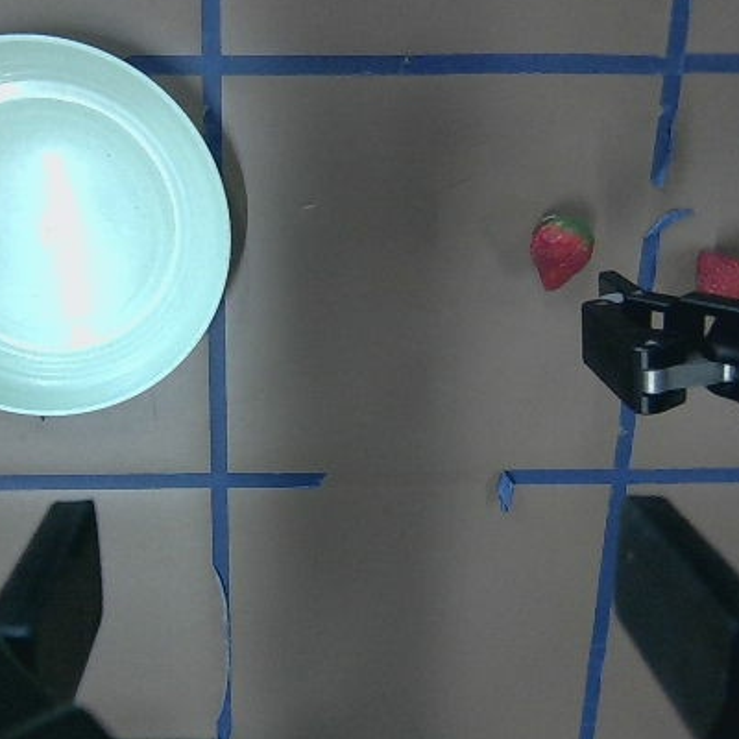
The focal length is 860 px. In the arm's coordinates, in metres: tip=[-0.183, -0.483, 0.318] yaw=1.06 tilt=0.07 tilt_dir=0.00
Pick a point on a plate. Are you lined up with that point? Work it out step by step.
Plate: at (34, 218)
Where the gripper would land: (307, 223)
Error right in the image ≈ -0.145 m
Error up in the image ≈ 0.006 m
Image right, in the arm's axes = (cos(yaw), sin(yaw)) = (cos(1.06), sin(1.06)) = (0.489, 0.872)
Image up, in the arm's axes = (-sin(yaw), cos(yaw)) = (-0.872, 0.489)
Move = error right × image right + error up × image up = -0.145 × (0.489, 0.872) + 0.006 × (-0.872, 0.489) = (-0.076, -0.124) m
New position = tip + move = (-0.183, -0.483) + (-0.076, -0.124) = (-0.259, -0.607) m
Distance to move = √((-0.076)² + (-0.124)²) = 0.145 m
Lined up (within 0.02 m)? 0.145 ≥ 0.02, so no
